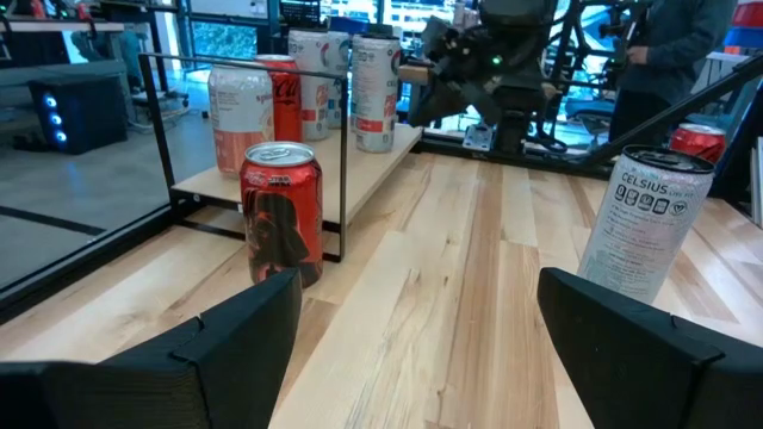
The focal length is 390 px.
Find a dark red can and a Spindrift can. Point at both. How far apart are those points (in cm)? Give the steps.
Dark red can: pixel (698, 141), depth ≈ 66.5 cm
Spindrift can: pixel (374, 48), depth ≈ 49.8 cm
Gap across the image ≈ 56.5 cm
Depth gap = 66.5 - 49.8 = 16.7 cm
Straight-line distance = sqrt(gap across the image^2 + depth gap^2) = sqrt(56.5^2 + 16.7^2) = 58.9 cm
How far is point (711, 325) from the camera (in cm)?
34.1
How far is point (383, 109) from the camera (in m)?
0.540
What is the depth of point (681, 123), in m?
0.681
